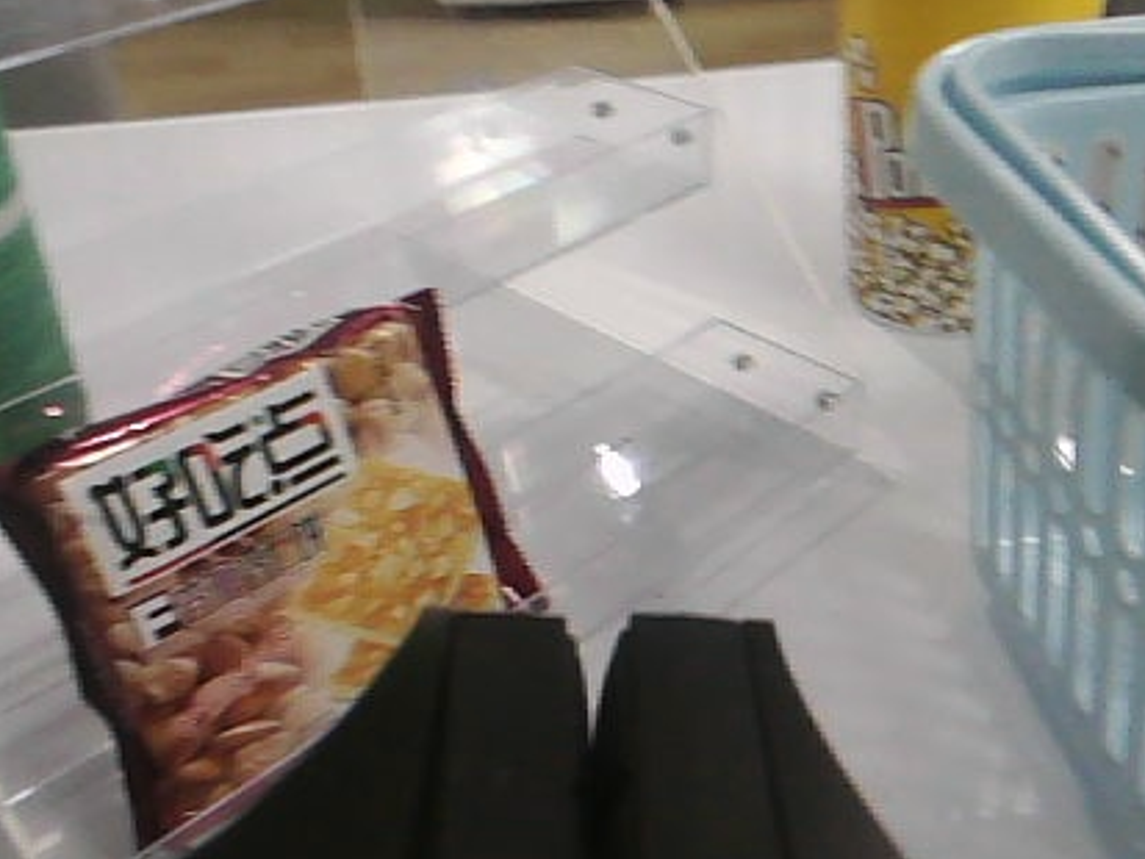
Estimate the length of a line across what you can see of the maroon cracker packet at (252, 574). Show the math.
Physical size ~ 13.8 cm
Edges: (73, 656), (487, 469)
Apparent size = sqrt((487 - 73)**2 + (656 - 469)**2) = 454 px
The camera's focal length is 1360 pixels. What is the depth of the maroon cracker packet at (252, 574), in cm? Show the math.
Depth = focal length * physical size / apparent size = 1360 * 13.8 / 454 = 41.3 cm
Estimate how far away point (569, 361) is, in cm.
63.2
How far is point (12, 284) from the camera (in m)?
0.364
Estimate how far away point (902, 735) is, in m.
0.430
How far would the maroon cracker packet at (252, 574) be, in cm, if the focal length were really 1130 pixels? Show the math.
Depth = focal length * physical size / apparent size = 1130 * 13.8 / 454 = 34.3 cm
